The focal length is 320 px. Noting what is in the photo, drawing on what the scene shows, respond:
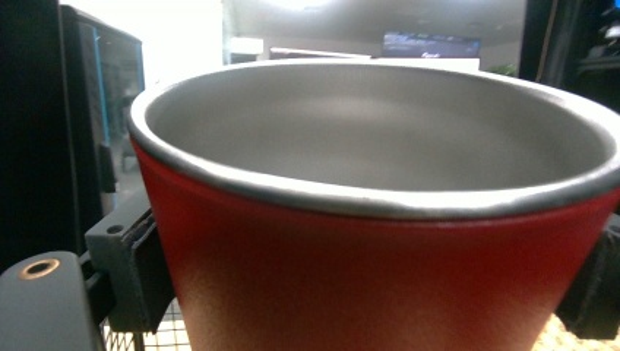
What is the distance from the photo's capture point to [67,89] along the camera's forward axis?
951mm

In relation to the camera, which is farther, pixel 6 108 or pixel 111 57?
pixel 111 57

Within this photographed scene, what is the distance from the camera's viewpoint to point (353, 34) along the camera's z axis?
12.560 ft

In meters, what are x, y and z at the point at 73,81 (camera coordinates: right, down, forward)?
(-0.729, -0.292, 0.971)

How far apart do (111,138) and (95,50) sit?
1.053ft

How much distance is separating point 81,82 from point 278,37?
9.971ft

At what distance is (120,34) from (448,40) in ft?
12.066

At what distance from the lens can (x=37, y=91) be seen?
90.7cm

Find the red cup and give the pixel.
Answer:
(379, 242)

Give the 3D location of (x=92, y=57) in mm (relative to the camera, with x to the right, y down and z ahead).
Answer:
(-742, -403, 1074)

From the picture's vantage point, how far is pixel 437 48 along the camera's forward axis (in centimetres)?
383.3

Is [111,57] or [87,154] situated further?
[111,57]

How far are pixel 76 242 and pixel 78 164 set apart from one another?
26.0cm

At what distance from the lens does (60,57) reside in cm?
90.5

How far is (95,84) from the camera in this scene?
109.4 centimetres

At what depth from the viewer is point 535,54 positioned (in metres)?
1.144

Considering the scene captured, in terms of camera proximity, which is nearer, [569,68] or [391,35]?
[569,68]

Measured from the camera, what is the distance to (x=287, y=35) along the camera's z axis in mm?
3722
